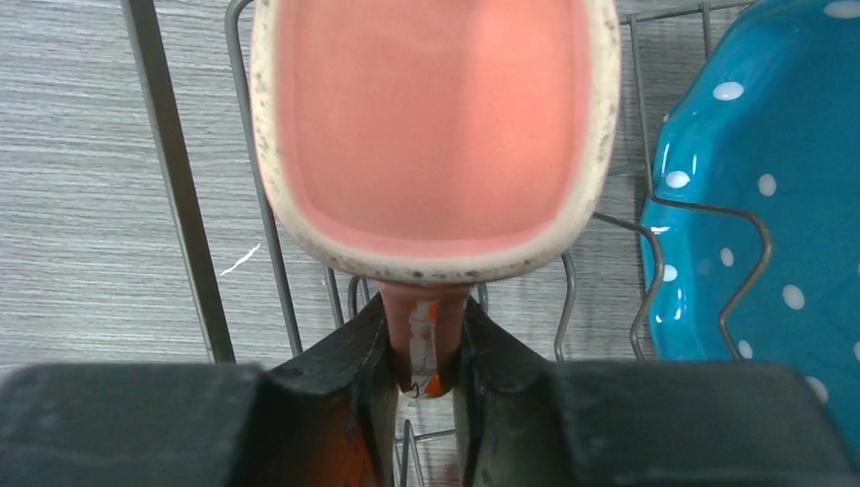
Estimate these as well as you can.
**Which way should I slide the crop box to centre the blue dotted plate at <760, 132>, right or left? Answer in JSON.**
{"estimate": "right"}

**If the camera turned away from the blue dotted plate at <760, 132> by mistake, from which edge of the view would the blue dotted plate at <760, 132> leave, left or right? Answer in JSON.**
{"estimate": "right"}

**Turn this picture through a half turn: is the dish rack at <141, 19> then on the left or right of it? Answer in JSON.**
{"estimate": "right"}

